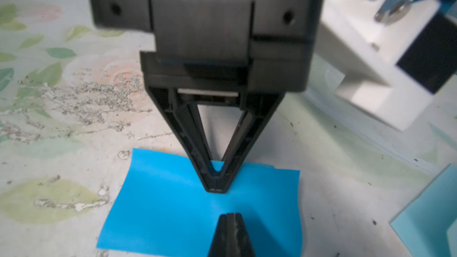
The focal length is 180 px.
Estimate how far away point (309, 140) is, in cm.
17.0
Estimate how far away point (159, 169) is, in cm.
12.6
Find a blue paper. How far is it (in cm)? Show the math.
Pixel: (165, 213)
Endpoints: (116, 198), (300, 220)
Span in pixels = √((300 − 116)² + (220 − 198)²) = 185 px
Real span ≈ 12.5 cm
Distance from the camera = focal length × real span ÷ span in pixels = 180 × 12.5 ÷ 185 = 12.2 cm
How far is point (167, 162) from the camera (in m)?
0.13
